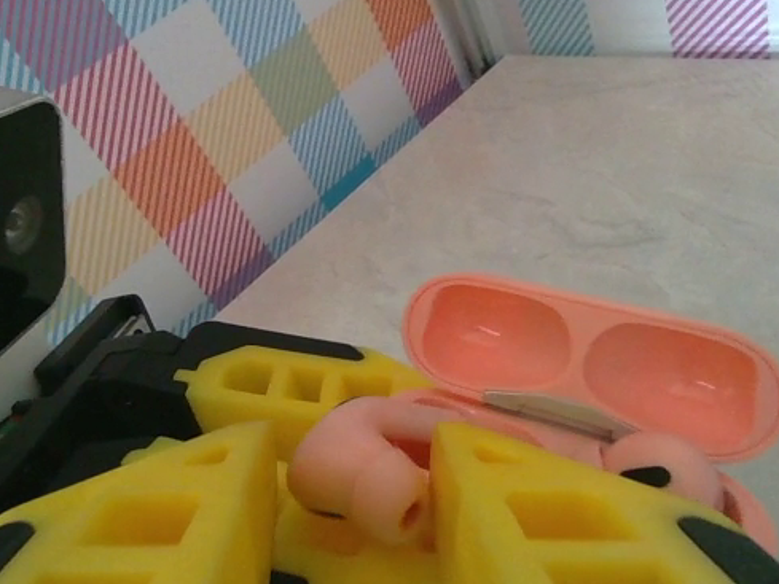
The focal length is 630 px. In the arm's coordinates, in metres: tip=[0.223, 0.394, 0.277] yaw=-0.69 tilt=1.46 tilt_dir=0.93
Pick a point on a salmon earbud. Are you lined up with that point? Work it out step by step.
Salmon earbud: pixel (354, 463)
Going straight down, the gripper lands at: (349, 455)
Gap right in the image ≈ 0.004 m
Gap up in the image ≈ -0.007 m
Image right, in the arm's axes = (cos(yaw), sin(yaw)) = (cos(-0.69), sin(-0.69)) = (0.771, -0.637)
Image up, in the arm's axes = (-sin(yaw), cos(yaw)) = (0.637, 0.771)
Move = gap right × image right + gap up × image up = 0.004 × (0.771, -0.637) + (-0.007) × (0.637, 0.771) = (-0.001, -0.008) m
New position = tip + move = (0.223, 0.394) + (-0.001, -0.008) = (0.222, 0.386) m
Distance to move = √((-0.001)² + (-0.008)²) = 0.008 m
Lined up (within 0.02 m)? 0.008 < 0.02, so yes
